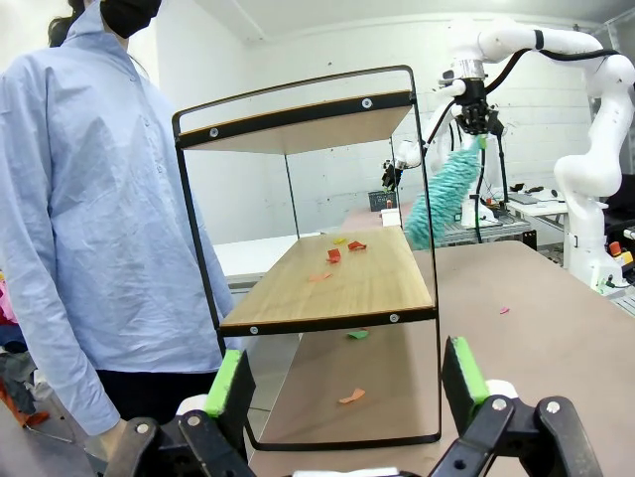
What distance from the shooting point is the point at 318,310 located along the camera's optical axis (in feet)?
1.11

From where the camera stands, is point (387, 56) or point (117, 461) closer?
point (117, 461)

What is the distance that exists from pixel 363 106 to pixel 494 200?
2.32 metres

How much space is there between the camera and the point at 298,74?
331.5cm

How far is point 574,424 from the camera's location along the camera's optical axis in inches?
2.76

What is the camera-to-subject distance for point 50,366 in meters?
0.33

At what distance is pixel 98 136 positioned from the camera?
0.40 m

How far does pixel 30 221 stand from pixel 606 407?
71.8cm

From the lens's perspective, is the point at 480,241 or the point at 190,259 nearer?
the point at 190,259

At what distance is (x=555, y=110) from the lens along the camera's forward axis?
303.5 cm

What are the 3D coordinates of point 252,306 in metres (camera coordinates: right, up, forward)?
(-0.071, -0.068, 0.383)

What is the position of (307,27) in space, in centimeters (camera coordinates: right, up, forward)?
(-10.6, 216.4, 315.5)

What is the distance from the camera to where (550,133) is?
309.5cm

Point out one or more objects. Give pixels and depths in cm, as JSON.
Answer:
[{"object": "duster", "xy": [442, 193], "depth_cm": 76.7}, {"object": "shelf", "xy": [326, 283], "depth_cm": 41.0}, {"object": "person", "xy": [88, 200], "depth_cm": 40.2}]

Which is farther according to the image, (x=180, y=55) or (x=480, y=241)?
(x=180, y=55)

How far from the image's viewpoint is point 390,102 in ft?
0.92

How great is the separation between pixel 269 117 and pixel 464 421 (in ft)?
0.87

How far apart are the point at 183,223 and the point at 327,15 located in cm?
323.7
